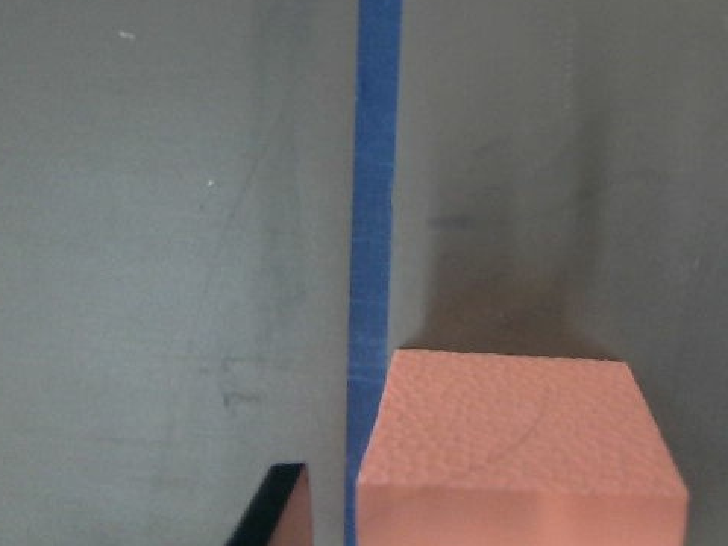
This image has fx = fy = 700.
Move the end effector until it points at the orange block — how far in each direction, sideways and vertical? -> left 0.3 centimetres and up 1.5 centimetres
